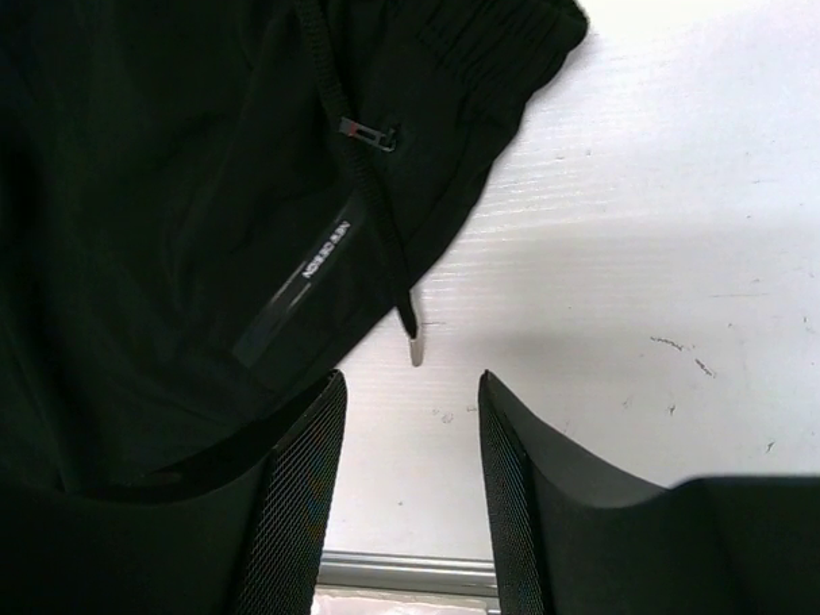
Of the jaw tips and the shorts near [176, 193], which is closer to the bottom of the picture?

the jaw tips

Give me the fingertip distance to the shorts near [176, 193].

176 mm

